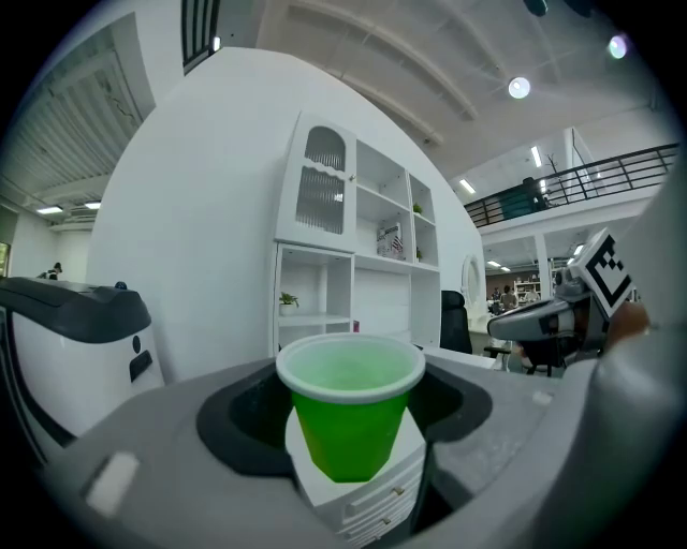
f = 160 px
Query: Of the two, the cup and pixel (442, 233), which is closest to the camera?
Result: The cup.
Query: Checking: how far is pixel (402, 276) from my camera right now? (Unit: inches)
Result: 44.4 inches.
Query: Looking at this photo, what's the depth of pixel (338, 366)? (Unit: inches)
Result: 3.7 inches.
